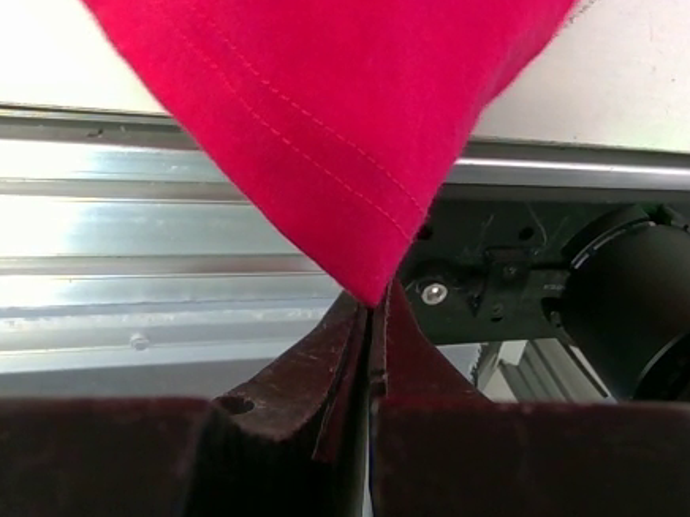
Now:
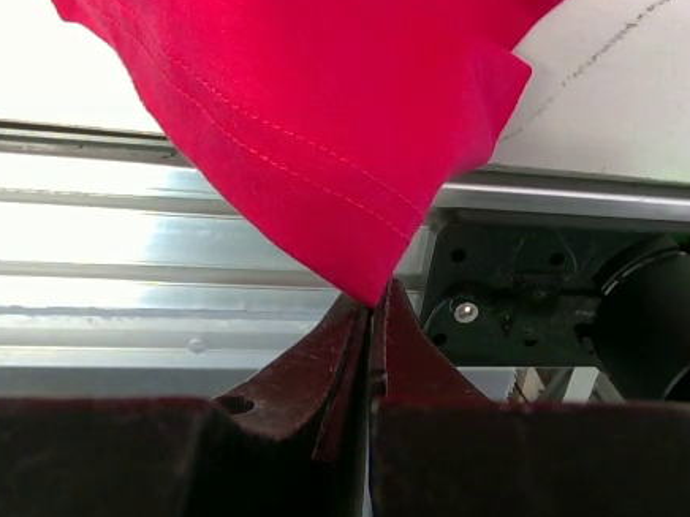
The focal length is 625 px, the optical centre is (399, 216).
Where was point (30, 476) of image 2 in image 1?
on the gripper
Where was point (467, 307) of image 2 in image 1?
[435, 288]
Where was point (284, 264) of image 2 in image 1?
[234, 250]
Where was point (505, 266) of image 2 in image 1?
[473, 242]
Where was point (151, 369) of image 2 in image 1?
[86, 369]
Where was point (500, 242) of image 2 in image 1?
[469, 218]
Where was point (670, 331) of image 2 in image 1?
[646, 307]
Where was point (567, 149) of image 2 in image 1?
[538, 117]
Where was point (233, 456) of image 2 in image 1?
on the gripper
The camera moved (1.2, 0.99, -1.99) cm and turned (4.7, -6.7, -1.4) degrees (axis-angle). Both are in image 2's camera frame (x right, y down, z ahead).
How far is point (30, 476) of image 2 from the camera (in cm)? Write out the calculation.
Same point in image 1: it moves with the camera, so can't triangulate
Estimated depth ~ 3.2 cm
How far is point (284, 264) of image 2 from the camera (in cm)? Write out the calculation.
Same point in image 1: (234, 250)
Lens distortion: small
Corrected for the turn = (234, 250) rotated by (-4.7, 6.7, 1.4) degrees = (308, 297)
Shift in y = 297 - 264 = 33 px
Pixels from centre = 297 - 216 = 81 px
Depth = (focal length * move down - pixels from centre * move ahead) / shift = (625 * 0.99 - 81 * (-1.99)) / 33 = (618.75 - (-161.19)) / 33 = 779.94 / 33 = 23.6 cm
